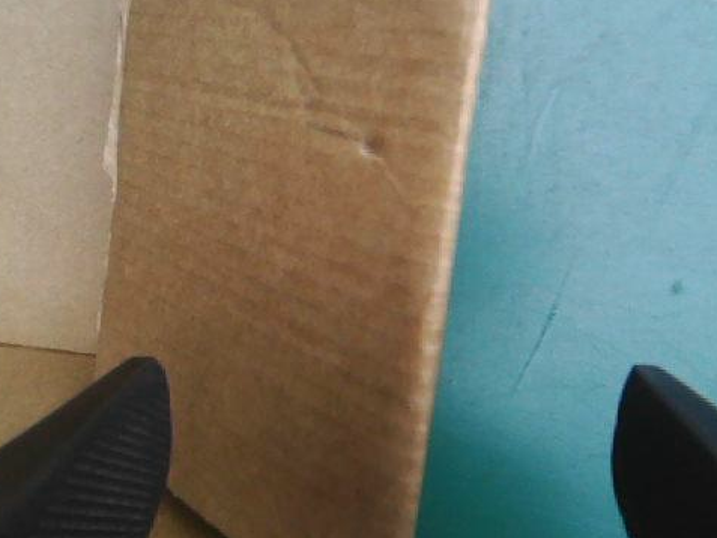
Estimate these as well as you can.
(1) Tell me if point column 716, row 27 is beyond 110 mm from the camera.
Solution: yes
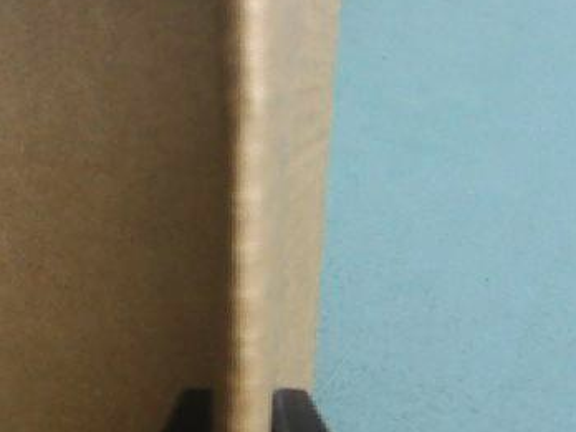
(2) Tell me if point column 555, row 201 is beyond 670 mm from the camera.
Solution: no
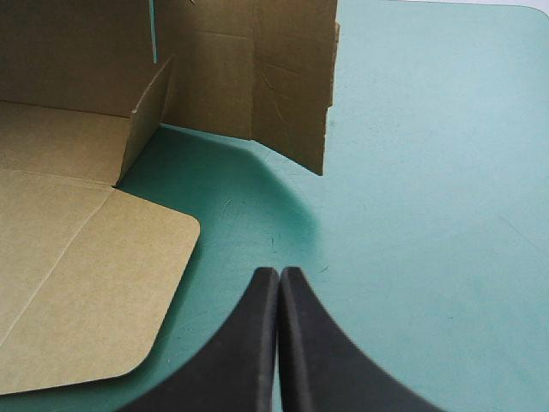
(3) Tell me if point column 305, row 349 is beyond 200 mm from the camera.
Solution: no
